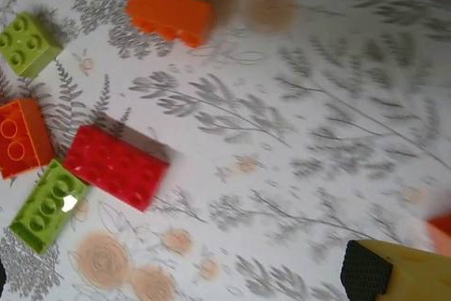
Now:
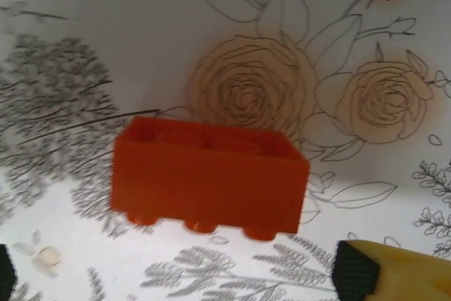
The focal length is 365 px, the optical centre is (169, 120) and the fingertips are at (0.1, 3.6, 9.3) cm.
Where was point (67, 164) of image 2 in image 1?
[111, 15]
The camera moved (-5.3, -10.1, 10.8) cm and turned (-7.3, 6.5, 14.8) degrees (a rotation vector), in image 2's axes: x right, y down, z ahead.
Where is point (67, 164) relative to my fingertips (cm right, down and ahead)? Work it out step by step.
Match in image 1: (111, 15)
Lens distortion: small
With the camera's turn undone = (111, 15) rotated by (7.3, -6.5, -14.8) degrees = (31, -15)
Shift in y = -15 − 164 = -179 px
Pixels from centre = -15 − 120 = -135 px
Depth = (focal length × move down − pixels from centre × move ahead) ÷ shift = (365 × (-10.1) − (-135) × 10.8) ÷ (-179) = (-3686.5 − (-1458)) ÷ (-179) = -2228.5 ÷ (-179) = 12.4 cm
Right of the camera = (x − centre x) × depth ÷ focal length = (67 − 169) × 12.4 ÷ 365 = -3.5 cm
Down from the camera = (y − centre y) × depth ÷ focal length = (164 − 120) × 12.4 ÷ 365 = 1.5 cm
From the fingertips = (right, down, depth) − fingertips = (-3.5, 1.5, 12.4) − (0.1, 3.6, 9.3) = (-3.6, -2.1, 3.1) cm
If I closed now, would that point be between the fingertips? no
